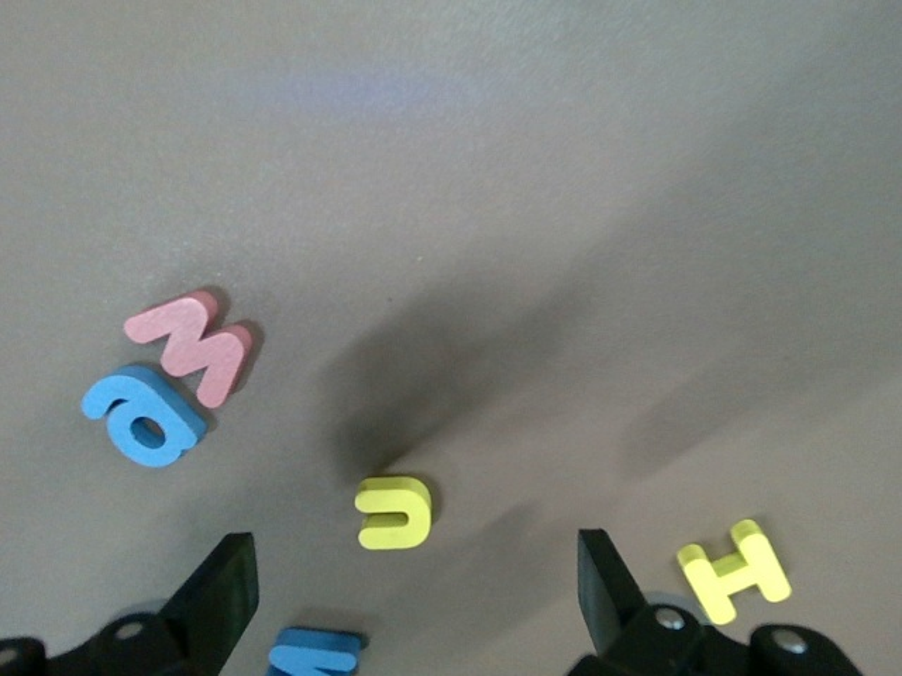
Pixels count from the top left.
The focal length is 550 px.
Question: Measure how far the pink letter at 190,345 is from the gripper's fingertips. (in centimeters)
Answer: 8.9 centimeters.

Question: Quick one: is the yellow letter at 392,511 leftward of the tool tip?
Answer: Yes.

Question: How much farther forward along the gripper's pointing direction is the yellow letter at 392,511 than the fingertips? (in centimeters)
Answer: 2.2 centimeters.

